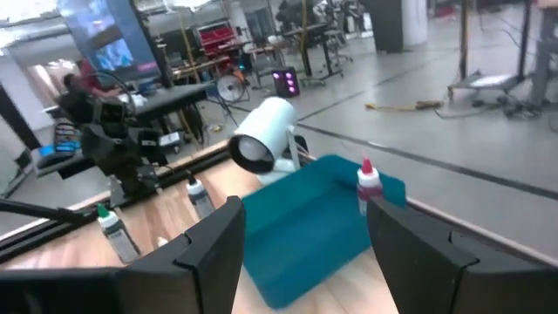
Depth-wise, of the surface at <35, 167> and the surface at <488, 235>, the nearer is the surface at <488, 235>.
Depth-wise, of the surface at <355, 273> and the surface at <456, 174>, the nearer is the surface at <355, 273>.
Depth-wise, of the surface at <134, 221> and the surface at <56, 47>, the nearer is the surface at <134, 221>.
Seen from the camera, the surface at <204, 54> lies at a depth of 4541 millimeters.
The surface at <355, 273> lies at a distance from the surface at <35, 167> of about 1197 millimeters.
